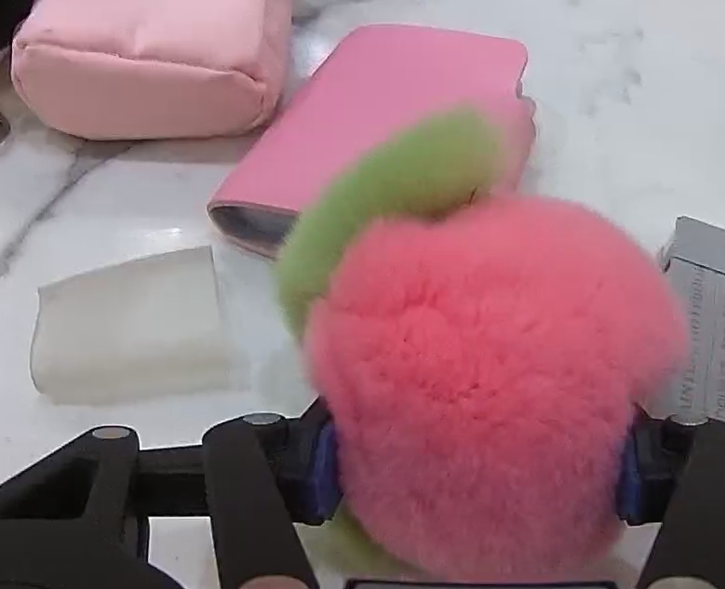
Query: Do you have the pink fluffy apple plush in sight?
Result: Yes
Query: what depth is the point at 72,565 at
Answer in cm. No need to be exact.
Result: 7
